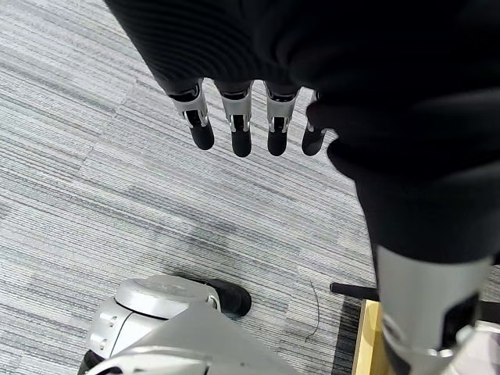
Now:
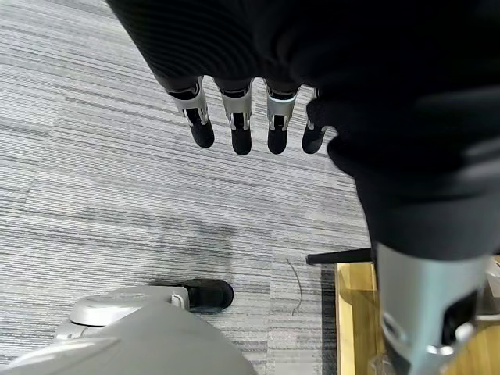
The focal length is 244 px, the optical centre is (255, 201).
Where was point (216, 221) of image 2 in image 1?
[248, 226]
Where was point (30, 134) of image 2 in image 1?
[98, 108]
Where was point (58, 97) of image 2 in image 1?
[130, 78]
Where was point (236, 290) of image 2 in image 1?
[254, 300]
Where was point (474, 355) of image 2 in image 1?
out of view
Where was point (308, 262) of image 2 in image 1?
[331, 290]
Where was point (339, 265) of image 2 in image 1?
[368, 302]
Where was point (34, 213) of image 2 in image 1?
[85, 181]
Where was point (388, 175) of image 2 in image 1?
on the gripper
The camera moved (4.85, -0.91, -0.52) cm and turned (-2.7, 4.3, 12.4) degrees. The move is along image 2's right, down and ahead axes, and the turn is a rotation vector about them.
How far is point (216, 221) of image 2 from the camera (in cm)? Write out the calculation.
Same point in image 1: (248, 226)
Lens distortion: small
Without the rotation = (248, 226) rotated by (2.7, -4.3, -12.4) degrees = (234, 217)
Shift in x = 234 - 216 = 18 px
Pixels from centre = 234 - 255 = -21 px
Depth = (focal length * move right - pixels from centre * move ahead) / shift = (244 * 4.85 - (-21) * (-0.52)) / 18 = (1183.4 - 10.92) / 18 = 1172.48 / 18 = 65.1 cm
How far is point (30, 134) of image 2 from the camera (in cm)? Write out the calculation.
Same point in image 1: (98, 108)
Lens distortion: small
Without the rotation = (98, 108) rotated by (2.7, -4.3, -12.4) degrees = (49, 130)
Shift in x = 49 - 30 = 19 px
Pixels from centre = 49 - 255 = -206 px
Depth = (focal length * move right - pixels from centre * move ahead) / shift = (244 * 4.85 - (-206) * (-0.52)) / 19 = (1183.4 - 107.12) / 19 = 1076.28 / 19 = 56.6 cm
